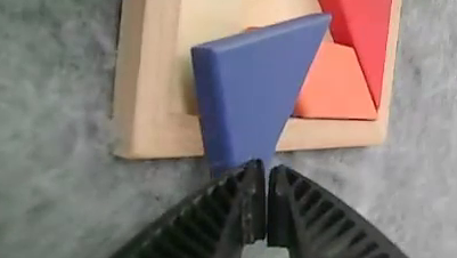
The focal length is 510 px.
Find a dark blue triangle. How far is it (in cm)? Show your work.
Position in the image: (254, 87)
Endpoints: (258, 27), (276, 143)
Size in pixels = √((276 - 258)² + (143 - 27)²) = 117 px
True size ≈ 3.3 cm
Distance from the camera = focal length × true size / size in pixels = 510 × 3.3 / 117 = 14.4 cm
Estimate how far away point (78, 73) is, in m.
0.109
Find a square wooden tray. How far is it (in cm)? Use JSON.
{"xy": [145, 27], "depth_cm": 11.2}
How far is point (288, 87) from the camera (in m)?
0.146
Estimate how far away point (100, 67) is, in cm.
11.4
